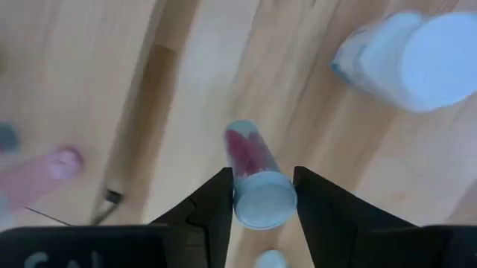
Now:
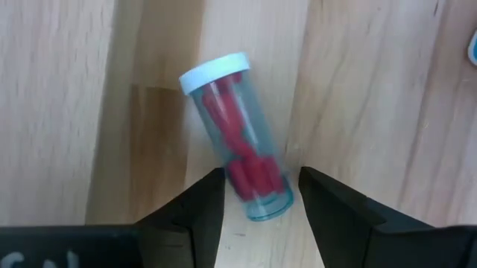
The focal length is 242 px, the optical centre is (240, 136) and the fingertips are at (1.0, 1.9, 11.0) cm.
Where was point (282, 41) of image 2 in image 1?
[237, 35]
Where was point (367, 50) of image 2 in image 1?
[281, 51]
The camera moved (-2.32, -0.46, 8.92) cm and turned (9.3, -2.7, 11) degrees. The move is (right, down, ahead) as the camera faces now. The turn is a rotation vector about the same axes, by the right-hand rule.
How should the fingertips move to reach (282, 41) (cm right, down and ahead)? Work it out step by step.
Match in image 1: (237, 35)
Lens distortion: small
Without the rotation = (237, 35) rotated by (-9.3, 2.7, -11) degrees = (234, 80)
Disparity in x = 234 - 282 = -48 px
Pixels from centre = 234 - 240 = -6 px
Depth = (focal length * move right - pixels from centre * move ahead) / disparity = (242 * (-2.32) - (-6) * 8.92) / (-48) = (-561.44 - (-53.52)) / (-48) = -507.92 / (-48) = 10.6 cm
Right of the camera = (x - centre x) * depth / focal length = (282 - 240) * 10.6 / 242 = 1.8 cm
Down from the camera = (y - centre y) * depth / focal length = (41 - 136) * 10.6 / 242 = -4.2 cm
Offset = (right, down, depth) - fingertips = (1.8, -4.2, 10.6) - (1.0, 1.9, 11.0) = (0.8, -6.1, -0.4) cm
Between the fingers? no
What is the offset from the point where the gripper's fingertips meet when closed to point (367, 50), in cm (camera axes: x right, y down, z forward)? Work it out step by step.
Match in image 1: (281, 51)
Lens distortion: small
Without the rotation = (281, 51) rotated by (-9.3, 2.7, -11) degrees = (278, 85)
Disparity in x = 278 - 367 = -89 px
Pixels from centre = 278 - 240 = 38 px
Depth = (focal length * move right - pixels from centre * move ahead) / disparity = (242 * (-2.32) - 38 * 8.92) / (-89) = (-561.44 - 338.96) / (-89) = -900.4 / (-89) = 10.1 cm
Right of the camera = (x - centre x) * depth / focal length = (367 - 240) * 10.1 / 242 = 5.3 cm
Down from the camera = (y - centre y) * depth / focal length = (50 - 136) * 10.1 / 242 = -3.6 cm
Offset = (right, down, depth) - fingertips = (5.3, -3.6, 10.1) - (1.0, 1.9, 11.0) = (4.3, -5.5, -0.9) cm
Between the fingers? no
